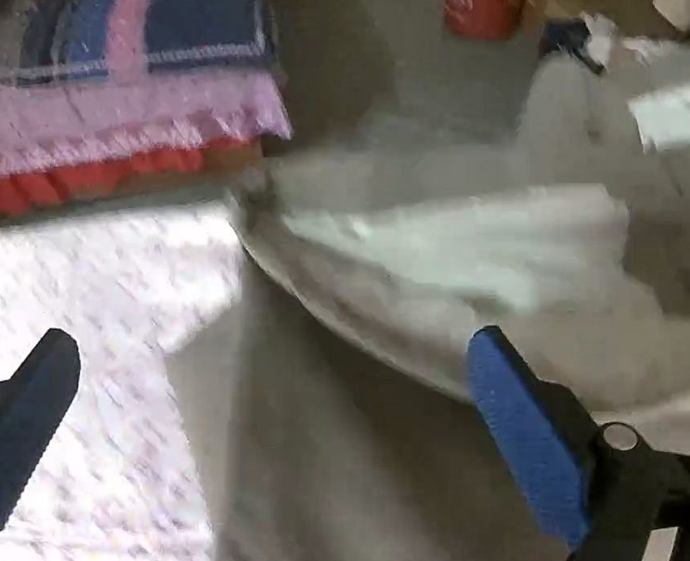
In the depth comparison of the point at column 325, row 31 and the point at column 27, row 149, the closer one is the point at column 27, row 149.
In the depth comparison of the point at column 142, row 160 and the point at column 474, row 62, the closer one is the point at column 142, row 160.
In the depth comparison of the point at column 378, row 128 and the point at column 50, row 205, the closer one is the point at column 50, row 205.
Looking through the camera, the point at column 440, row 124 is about 5 ft away.
